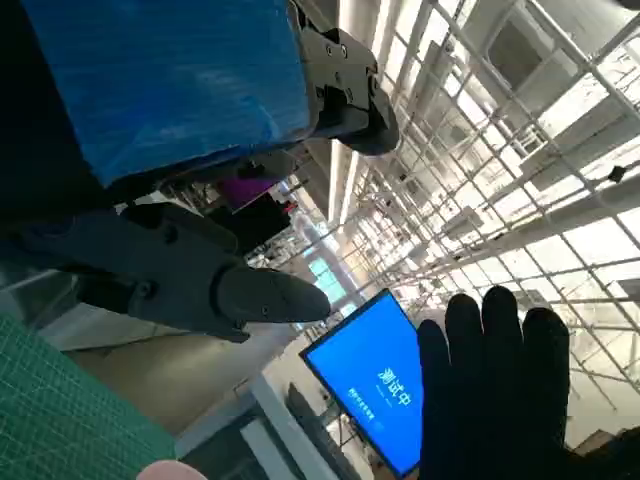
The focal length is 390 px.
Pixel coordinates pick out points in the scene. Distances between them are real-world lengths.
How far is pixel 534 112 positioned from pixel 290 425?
296.1 cm

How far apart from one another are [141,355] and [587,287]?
3870mm

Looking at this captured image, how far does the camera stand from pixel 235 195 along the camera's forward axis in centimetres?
155.5

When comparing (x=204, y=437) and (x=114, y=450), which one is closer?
(x=114, y=450)

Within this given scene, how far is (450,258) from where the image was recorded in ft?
17.796

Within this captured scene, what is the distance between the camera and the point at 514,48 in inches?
108.45

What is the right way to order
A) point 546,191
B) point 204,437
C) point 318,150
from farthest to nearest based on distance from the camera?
point 318,150, point 546,191, point 204,437

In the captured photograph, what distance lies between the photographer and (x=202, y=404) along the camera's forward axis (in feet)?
6.388

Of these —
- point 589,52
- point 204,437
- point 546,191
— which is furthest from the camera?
point 546,191

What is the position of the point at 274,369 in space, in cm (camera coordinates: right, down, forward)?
(-13.2, 38.0, 117.2)

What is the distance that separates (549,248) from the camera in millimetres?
3840

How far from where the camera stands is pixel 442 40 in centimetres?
334.6

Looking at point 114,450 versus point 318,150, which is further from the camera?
point 318,150

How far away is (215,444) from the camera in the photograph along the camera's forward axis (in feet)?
3.368

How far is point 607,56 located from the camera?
2.244 meters

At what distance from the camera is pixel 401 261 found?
567.0cm

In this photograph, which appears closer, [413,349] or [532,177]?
[413,349]

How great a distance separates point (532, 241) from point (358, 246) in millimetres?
2325

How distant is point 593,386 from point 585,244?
1.931 meters

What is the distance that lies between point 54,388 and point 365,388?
36.31 inches

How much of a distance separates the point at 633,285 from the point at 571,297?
31.56 inches

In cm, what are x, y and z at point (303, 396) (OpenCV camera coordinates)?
(-4.7, 47.4, 120.4)

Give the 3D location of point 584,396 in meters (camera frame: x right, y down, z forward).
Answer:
(2.914, 1.689, 4.256)
